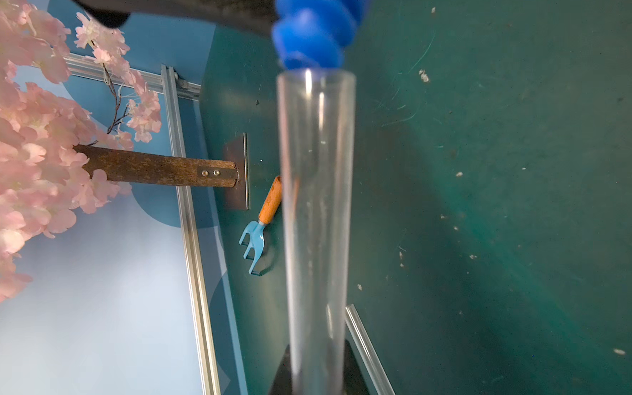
| estimated depth of pixel (32, 189) | 23.0cm |
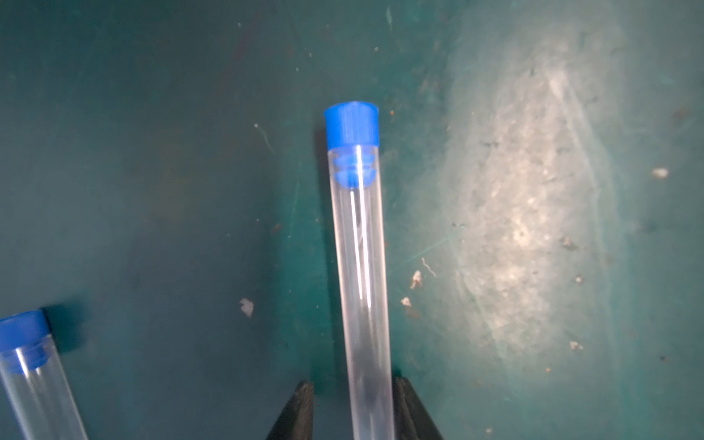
| estimated depth of pixel (618, 83) | 7.6cm |
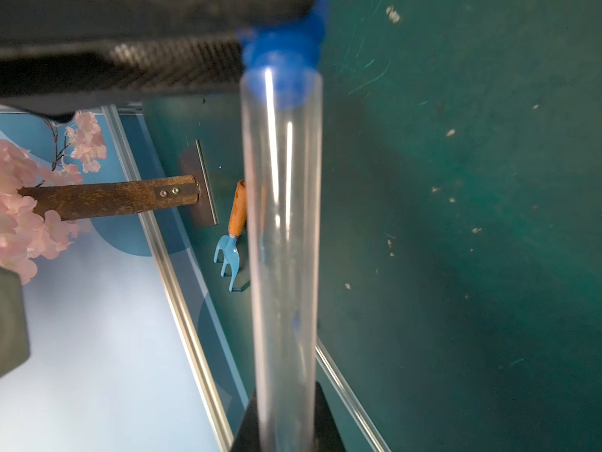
| estimated depth of pixel (538, 377) | 14.7cm |
